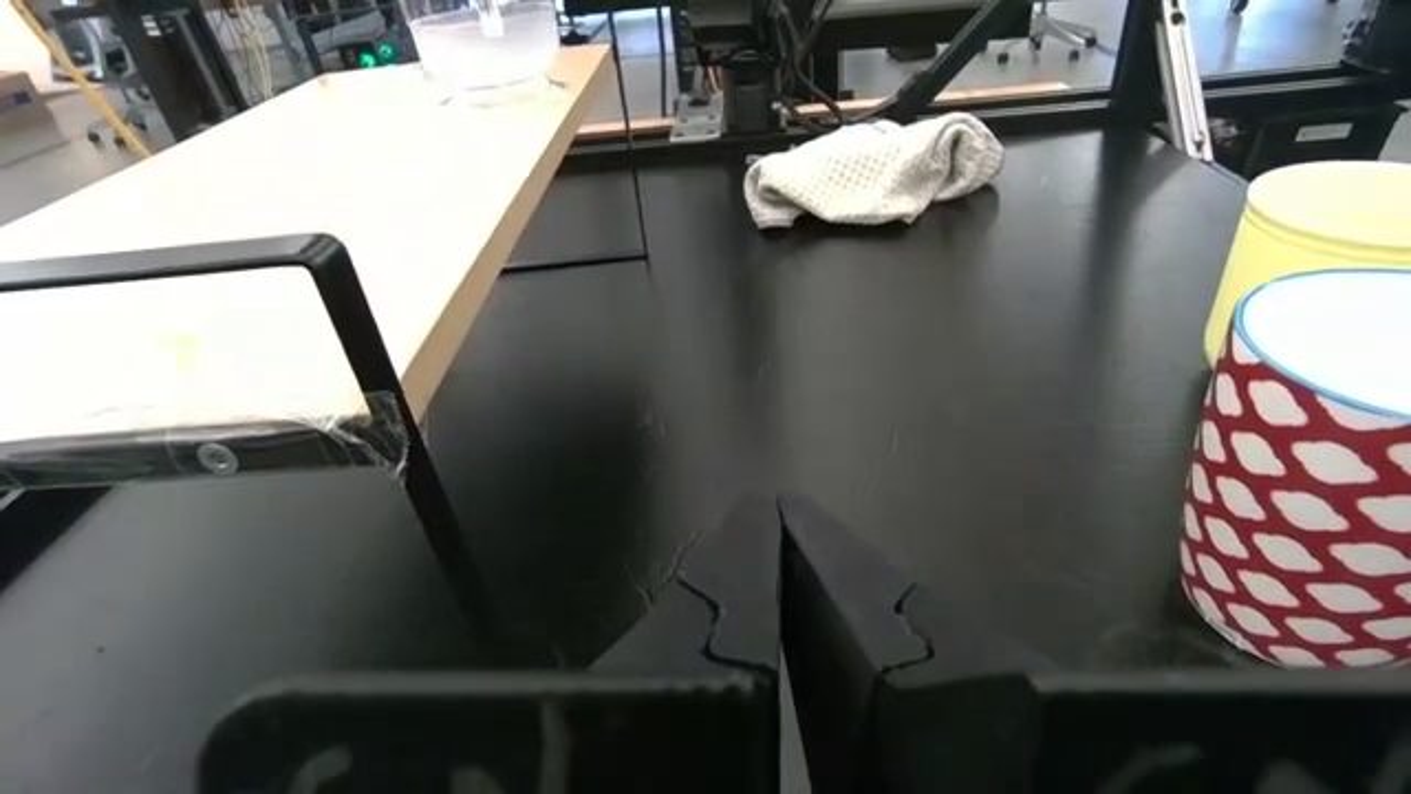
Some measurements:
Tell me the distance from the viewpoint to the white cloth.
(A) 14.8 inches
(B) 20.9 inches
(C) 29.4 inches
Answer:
B
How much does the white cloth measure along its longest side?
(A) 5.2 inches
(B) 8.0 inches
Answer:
B
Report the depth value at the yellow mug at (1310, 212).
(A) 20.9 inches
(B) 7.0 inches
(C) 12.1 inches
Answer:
C
